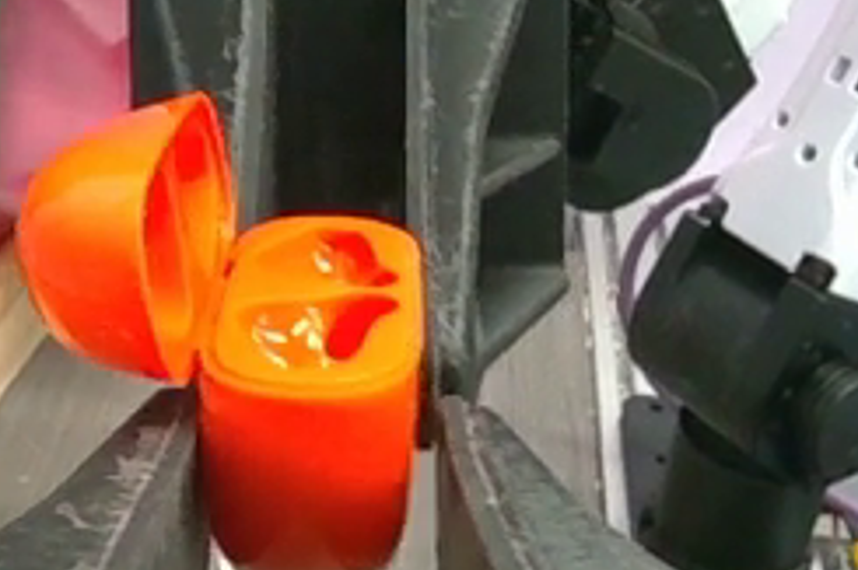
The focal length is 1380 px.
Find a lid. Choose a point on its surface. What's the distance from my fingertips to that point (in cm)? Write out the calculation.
Where the fingertips would meet: at (316, 420), depth ≈ 14.9 cm
Lid: at (120, 243), depth ≈ 12.5 cm
Forward = object depth - fingertip depth = 12.5 - 14.9 = -2.4 cm
Right of the fingertips ≈ -1.7 cm
Down from the fingertips ≈ -1.9 cm
Total distance = √(forward² + right² + down²) = √((-2.4)² + (-1.7)² + (-1.9)²) = 3.5 cm
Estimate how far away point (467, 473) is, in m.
0.12
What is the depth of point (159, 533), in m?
0.11
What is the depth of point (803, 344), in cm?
45.8
